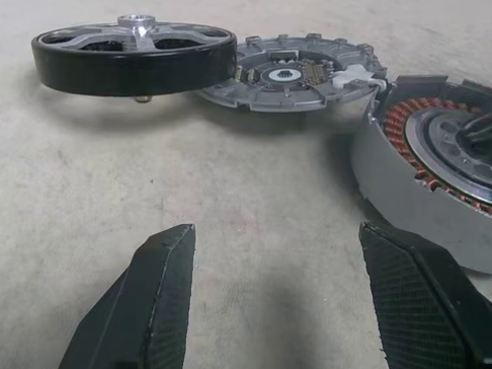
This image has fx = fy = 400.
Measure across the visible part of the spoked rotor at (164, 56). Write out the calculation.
Actual size ≈ 8.0 cm
Edges: (33, 56), (236, 56)
Size in pixels = 236 - 33 = 203 px
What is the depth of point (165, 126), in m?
0.177
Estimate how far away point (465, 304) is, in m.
0.064
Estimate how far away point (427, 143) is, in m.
0.149
